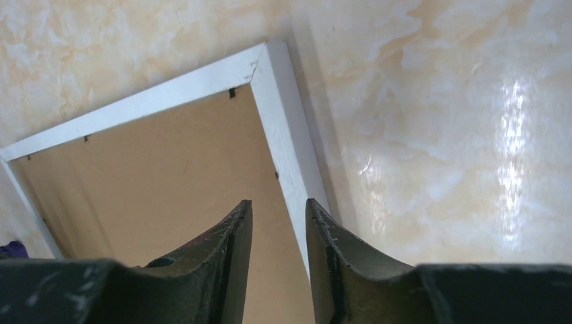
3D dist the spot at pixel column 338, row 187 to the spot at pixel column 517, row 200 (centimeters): 10
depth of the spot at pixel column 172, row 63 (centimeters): 23
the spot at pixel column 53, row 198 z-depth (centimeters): 39
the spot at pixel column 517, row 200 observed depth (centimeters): 15
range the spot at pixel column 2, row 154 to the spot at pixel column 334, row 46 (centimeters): 51
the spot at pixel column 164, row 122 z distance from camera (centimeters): 24
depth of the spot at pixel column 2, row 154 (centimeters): 42
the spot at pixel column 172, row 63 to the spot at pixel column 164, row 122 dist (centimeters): 5
